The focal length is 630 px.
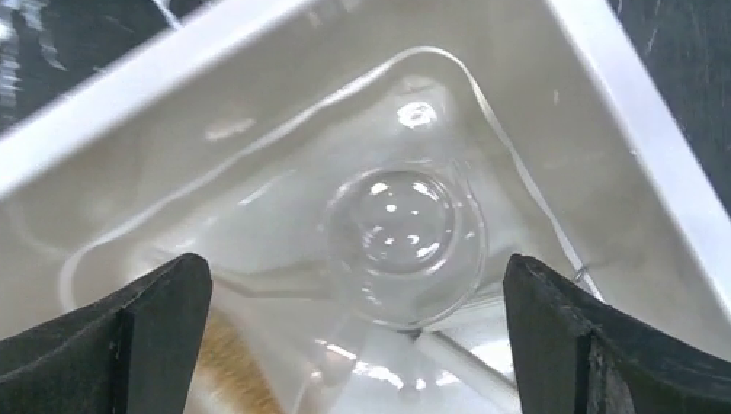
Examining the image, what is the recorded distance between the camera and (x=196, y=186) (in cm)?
25.6

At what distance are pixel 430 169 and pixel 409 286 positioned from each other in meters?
0.053

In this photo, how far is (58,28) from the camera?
11.18 inches

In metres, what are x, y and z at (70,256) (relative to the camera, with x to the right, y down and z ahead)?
(-0.110, 0.018, 0.239)

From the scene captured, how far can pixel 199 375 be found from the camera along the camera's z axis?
287 millimetres

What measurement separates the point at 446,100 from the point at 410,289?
0.277 ft

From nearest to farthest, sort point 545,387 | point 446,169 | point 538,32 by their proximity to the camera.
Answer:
point 545,387
point 538,32
point 446,169

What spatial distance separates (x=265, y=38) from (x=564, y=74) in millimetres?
70

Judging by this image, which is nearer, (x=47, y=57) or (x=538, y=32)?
(x=538, y=32)

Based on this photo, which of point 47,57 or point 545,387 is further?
point 47,57

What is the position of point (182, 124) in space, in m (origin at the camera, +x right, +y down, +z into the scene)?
(-0.048, -0.022, 0.168)

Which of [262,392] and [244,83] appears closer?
[244,83]

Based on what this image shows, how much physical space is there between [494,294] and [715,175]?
0.112 meters

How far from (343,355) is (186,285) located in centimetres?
16.2

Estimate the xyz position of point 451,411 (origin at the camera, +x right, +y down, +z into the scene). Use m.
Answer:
(0.039, 0.093, 0.286)

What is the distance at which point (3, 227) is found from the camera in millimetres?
166

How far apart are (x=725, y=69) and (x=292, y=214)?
0.661 ft

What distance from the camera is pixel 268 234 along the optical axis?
281 millimetres

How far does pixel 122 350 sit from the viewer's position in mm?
101

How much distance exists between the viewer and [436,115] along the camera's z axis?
0.871 ft

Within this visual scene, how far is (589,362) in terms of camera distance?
8.8cm

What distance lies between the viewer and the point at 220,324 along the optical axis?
0.285 metres

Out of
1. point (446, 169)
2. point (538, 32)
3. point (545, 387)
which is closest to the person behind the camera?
point (545, 387)
